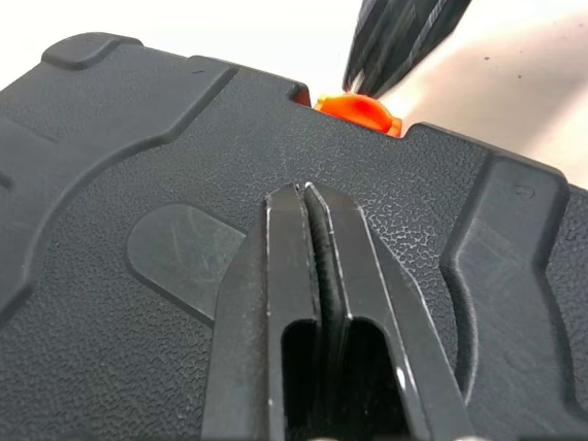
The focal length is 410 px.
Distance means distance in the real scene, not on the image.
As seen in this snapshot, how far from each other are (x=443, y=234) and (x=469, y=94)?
0.364ft

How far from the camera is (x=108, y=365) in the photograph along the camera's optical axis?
92 millimetres

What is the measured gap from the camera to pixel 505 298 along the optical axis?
0.094 meters

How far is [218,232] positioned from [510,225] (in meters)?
0.076

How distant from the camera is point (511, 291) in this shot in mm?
94

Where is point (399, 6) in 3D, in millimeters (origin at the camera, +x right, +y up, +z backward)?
(34, 68, -129)

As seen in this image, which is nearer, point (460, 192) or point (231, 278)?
point (231, 278)

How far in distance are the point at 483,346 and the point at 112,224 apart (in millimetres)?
100

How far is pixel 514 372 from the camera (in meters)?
0.087

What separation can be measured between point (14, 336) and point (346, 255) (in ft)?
0.288

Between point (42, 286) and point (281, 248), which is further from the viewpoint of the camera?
point (42, 286)

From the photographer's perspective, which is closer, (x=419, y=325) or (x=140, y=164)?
(x=419, y=325)

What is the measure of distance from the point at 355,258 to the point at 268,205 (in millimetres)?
21

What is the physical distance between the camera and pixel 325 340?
62mm

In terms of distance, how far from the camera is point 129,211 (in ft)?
0.385

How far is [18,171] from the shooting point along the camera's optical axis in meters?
0.135

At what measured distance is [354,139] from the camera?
0.125 m

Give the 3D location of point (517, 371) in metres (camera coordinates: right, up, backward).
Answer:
(0.047, -0.032, -0.087)

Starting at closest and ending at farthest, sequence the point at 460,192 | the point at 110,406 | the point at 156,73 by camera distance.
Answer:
the point at 110,406 < the point at 460,192 < the point at 156,73

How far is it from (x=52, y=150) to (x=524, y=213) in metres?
0.149

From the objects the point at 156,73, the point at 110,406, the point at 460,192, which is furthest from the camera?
the point at 156,73

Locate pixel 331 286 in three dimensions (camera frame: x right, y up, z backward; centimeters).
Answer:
(0.6, -1.0, -6.3)

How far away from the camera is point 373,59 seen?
0.141m
